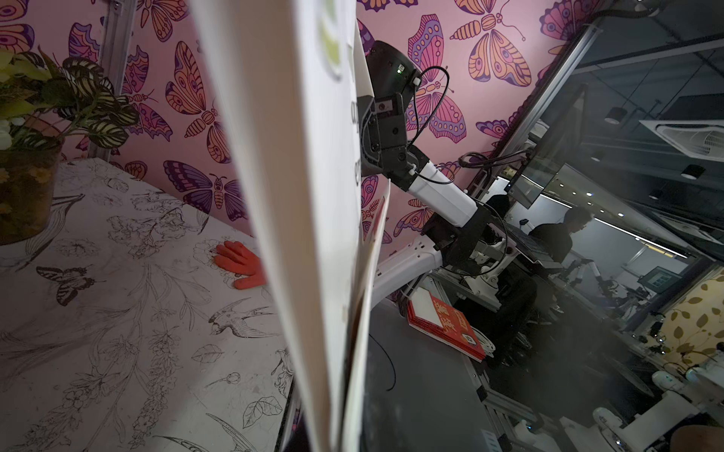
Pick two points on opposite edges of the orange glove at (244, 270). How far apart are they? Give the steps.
Physical span: about 13.7 cm
Edge pixels: (223, 244), (257, 285)
Span in the image = sqrt((257 - 223)^2 + (285 - 244)^2) = 53 px
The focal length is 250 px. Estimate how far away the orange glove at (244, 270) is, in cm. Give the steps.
Distance = focal length * physical span / span in the image = 250 * 13.7 / 53 = 64.6 cm
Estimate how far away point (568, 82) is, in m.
0.61
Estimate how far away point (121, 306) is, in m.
0.43
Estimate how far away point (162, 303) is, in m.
0.47
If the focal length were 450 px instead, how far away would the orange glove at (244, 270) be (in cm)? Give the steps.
Distance = focal length * physical span / span in the image = 450 * 13.7 / 53 = 116.3 cm
